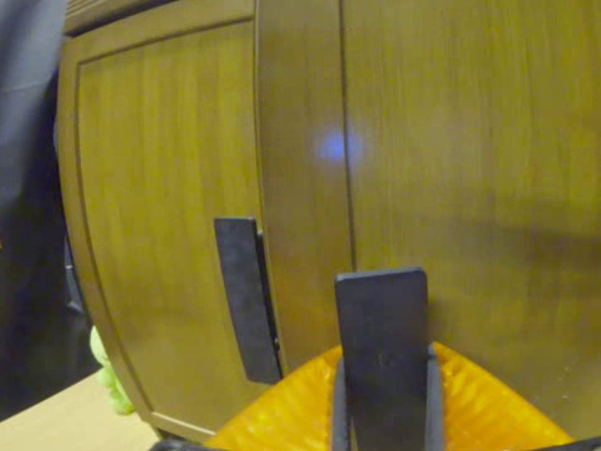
Looking through the camera, the surface at (x=477, y=199) is about 15.4 centimetres away.
The camera depth at the surface at (x=591, y=141) is 14.2 centimetres.
From where the picture was taken, the surface at (x=475, y=290) is about 16.4 centimetres away.
The distance between the lens and the surface at (x=452, y=34) is 13.7 centimetres.
The Euclidean distance from the surface at (x=477, y=199) to the surface at (x=265, y=147) measures 9.0 centimetres.
The surface at (x=475, y=290) and the surface at (x=452, y=34) are 12.8 centimetres apart.
Relative to the camera, the surface at (x=265, y=147) sits at a depth of 14.8 centimetres.
